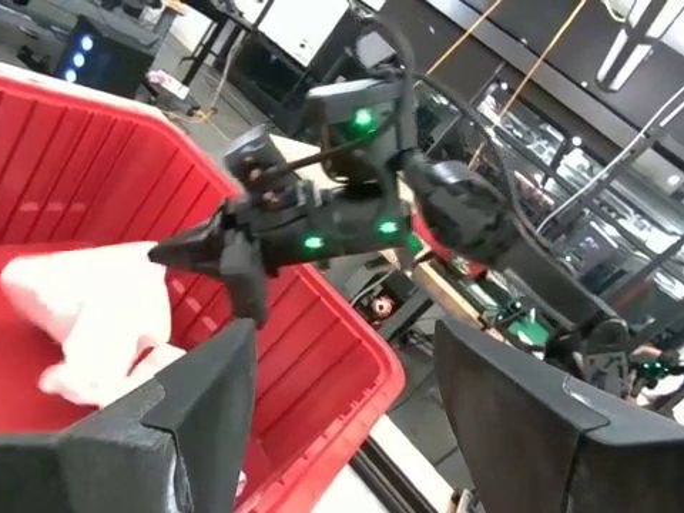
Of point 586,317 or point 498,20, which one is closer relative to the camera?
point 586,317

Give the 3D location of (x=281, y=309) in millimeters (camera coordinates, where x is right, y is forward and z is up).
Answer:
(-70, 522, -61)

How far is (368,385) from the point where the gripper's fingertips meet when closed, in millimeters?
395

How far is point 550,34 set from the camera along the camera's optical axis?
14.325ft

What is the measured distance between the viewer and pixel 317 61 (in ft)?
15.491

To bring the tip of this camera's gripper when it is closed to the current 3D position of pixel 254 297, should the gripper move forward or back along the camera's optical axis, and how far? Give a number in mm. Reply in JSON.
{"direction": "forward", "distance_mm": 199}

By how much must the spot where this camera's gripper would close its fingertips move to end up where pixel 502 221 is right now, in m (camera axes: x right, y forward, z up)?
(0.124, 0.263, 0.048)

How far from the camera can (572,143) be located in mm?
4402

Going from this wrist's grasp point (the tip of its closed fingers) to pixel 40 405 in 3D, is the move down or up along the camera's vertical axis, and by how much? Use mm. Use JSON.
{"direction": "down", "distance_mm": 113}

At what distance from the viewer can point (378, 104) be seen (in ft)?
1.081

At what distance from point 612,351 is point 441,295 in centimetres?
149.8

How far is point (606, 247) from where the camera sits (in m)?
3.120

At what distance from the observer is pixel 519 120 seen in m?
4.512

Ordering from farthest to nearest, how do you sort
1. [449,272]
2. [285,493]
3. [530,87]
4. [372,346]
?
[530,87], [449,272], [372,346], [285,493]

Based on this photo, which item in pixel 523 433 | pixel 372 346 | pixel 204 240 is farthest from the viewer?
pixel 372 346

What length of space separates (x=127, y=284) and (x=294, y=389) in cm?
22.0

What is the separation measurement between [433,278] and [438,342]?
1.877 metres

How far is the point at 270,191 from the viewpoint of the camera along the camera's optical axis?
1.114 feet

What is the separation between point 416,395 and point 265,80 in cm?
363.0

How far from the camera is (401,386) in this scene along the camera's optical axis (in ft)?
1.464

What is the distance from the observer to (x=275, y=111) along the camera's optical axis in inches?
191.93

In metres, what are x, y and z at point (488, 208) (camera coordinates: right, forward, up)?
(0.112, 0.368, 0.037)

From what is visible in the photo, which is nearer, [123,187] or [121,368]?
[121,368]

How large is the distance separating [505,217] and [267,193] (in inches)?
7.31

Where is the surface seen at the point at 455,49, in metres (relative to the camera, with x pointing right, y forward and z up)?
(1.088, 4.602, 2.017)

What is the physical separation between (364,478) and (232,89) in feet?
16.264

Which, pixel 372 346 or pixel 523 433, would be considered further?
pixel 372 346
